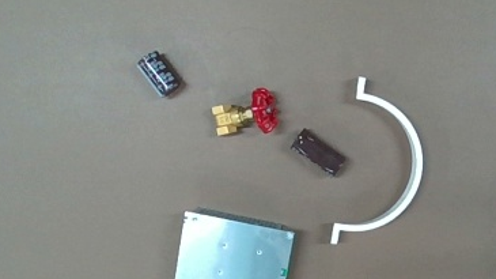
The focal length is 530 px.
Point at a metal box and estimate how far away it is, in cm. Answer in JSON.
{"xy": [233, 260], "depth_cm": 61.9}
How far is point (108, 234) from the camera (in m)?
0.66
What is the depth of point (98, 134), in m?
0.64
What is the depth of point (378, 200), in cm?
64.3
